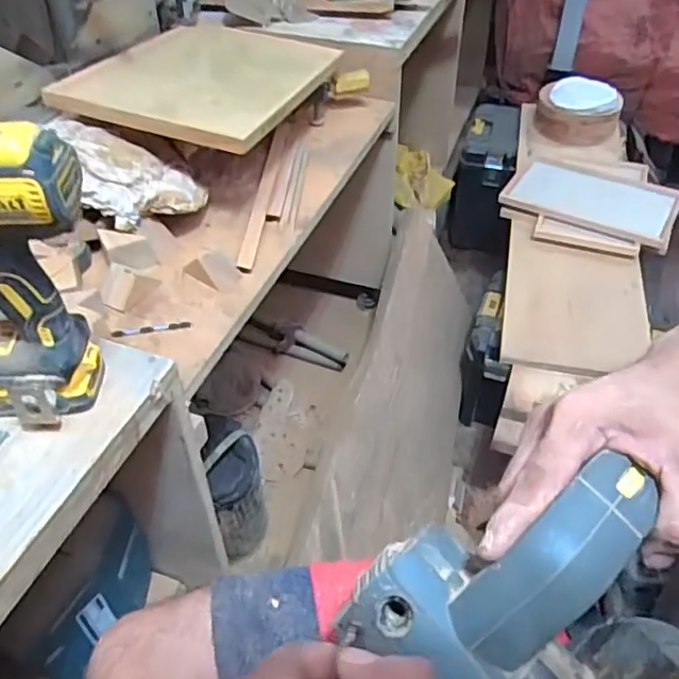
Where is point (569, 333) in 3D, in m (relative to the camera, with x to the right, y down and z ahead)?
(0.489, -0.013, 1.321)

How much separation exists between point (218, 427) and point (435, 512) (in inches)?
19.52

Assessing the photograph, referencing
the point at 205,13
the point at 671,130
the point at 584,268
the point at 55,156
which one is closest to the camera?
the point at 55,156

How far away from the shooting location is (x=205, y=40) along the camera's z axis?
1.07 metres

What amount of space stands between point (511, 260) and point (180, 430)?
3.481 ft

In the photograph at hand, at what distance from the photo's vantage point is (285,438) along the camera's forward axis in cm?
128.1

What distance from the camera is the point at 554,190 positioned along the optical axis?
158.5cm

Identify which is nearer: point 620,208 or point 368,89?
point 368,89

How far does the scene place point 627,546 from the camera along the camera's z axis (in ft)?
0.91

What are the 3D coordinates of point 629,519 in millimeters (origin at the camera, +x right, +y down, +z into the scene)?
(133, 82, 282)

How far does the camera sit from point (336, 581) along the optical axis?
385 mm

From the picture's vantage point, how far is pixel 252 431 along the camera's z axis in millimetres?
1297

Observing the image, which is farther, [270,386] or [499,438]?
[270,386]

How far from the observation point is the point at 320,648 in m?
0.24

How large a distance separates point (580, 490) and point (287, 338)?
4.096 feet

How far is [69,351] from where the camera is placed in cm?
51.0

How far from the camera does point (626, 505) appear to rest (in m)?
0.28

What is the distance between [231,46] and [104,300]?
541 mm

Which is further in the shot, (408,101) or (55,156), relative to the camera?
(408,101)

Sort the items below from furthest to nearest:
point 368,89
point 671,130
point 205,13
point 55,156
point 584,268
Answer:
point 671,130 > point 584,268 > point 205,13 > point 368,89 > point 55,156

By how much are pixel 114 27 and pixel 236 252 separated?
52.0 centimetres

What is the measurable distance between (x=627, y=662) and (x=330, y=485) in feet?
2.24

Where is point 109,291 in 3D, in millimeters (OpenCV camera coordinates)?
(-290, -60, 796)
